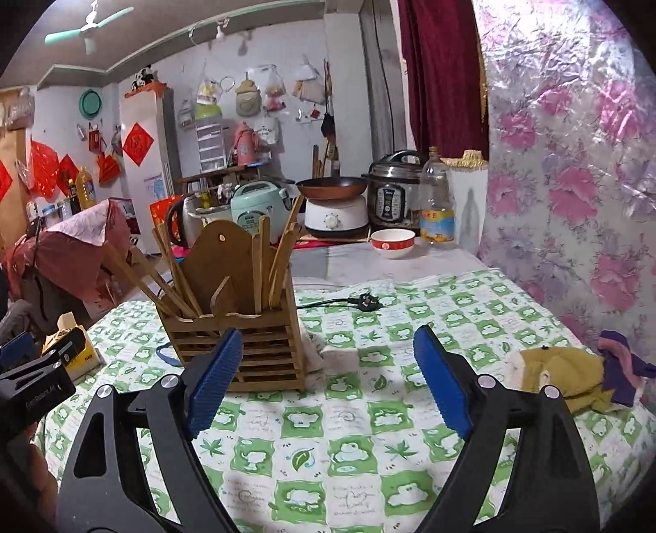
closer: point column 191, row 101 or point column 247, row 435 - Point column 247, row 435
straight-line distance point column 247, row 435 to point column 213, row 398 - 187 millimetres
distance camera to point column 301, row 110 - 2042 millimetres
